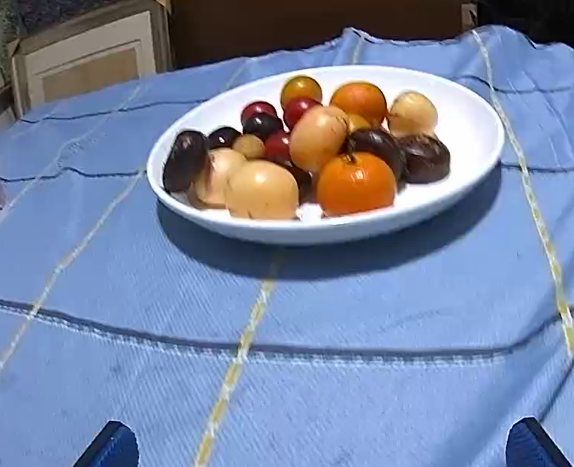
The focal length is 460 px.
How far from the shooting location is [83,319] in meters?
0.26

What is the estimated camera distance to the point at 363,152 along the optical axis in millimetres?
274

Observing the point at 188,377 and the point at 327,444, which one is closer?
the point at 327,444

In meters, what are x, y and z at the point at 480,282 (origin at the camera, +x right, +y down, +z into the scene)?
(0.102, 0.024, 0.228)

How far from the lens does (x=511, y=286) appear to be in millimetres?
220

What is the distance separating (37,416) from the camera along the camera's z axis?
0.680 ft

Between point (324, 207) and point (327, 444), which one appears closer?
point (327, 444)

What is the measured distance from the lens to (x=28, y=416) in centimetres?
20.7

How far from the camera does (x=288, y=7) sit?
47.46 inches

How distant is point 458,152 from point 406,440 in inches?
8.69

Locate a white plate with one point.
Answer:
[472, 121]

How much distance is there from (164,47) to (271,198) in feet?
3.95

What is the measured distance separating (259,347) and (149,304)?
7.9cm

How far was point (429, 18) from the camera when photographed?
1.14 metres

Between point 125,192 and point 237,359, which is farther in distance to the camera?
point 125,192

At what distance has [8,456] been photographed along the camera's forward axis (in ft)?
0.62

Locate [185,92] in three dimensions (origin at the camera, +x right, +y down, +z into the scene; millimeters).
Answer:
(-130, -180, 560)

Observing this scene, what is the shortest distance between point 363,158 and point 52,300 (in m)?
0.22
